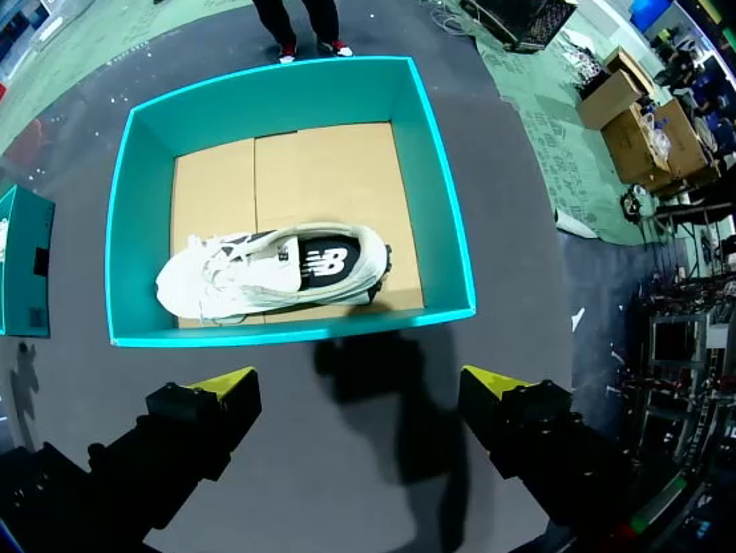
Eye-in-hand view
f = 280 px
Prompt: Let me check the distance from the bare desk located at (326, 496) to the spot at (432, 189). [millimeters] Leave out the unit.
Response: 445

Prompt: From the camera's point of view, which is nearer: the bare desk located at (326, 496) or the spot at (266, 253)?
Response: spot at (266, 253)

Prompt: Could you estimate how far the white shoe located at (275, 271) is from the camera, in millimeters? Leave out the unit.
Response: 268

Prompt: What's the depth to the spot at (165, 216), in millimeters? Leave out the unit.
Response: 329

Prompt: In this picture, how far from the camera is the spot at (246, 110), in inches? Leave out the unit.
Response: 12

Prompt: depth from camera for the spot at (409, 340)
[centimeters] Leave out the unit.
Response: 37

